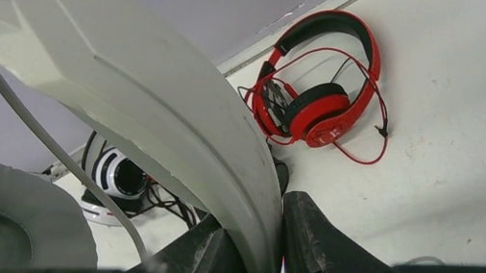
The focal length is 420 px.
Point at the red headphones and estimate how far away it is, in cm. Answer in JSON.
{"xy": [312, 115], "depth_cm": 51.9}
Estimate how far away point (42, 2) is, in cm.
7.8
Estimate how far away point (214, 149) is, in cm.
9.4
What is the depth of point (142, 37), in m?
0.089
